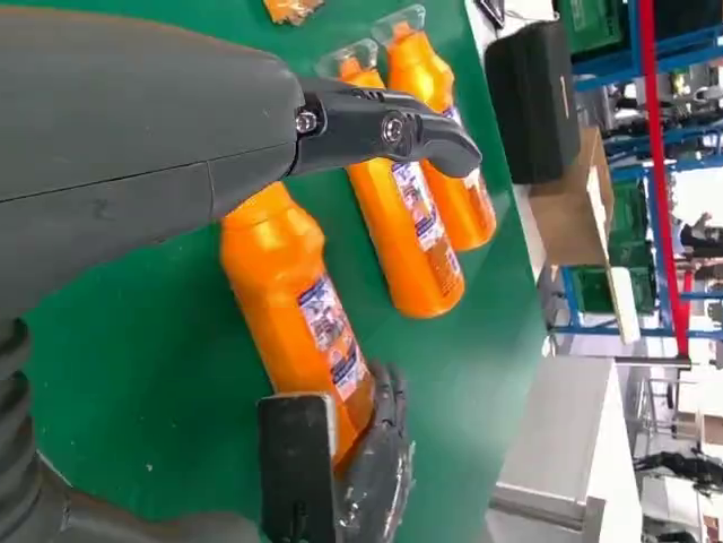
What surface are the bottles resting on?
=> They are on a smooth green tabletop.
Looking at this photo, what's the depth of pixel x=375, y=239? Answer in a sentence.
=> It's about 51.7 cm away.
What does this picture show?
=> A dark robot arm and a gripper are close to several bottles lying on a flat surface, with shelving and equipment in the background.
Estimate the camera's range to pixel x=270, y=241. Tell me briefly.
=> Roughly 33.8 cm.
the depth at pixel x=302, y=350? Tell me briefly.
=> Looks like 36.0 cm.
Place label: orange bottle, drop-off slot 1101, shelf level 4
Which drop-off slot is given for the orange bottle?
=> Slot 1101
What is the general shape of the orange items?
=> Long and rounded, like bottles
Quick one: depth of the orange bottle @ x=297, y=310? Tell me briefly.
=> Depth: 35.4 cm.
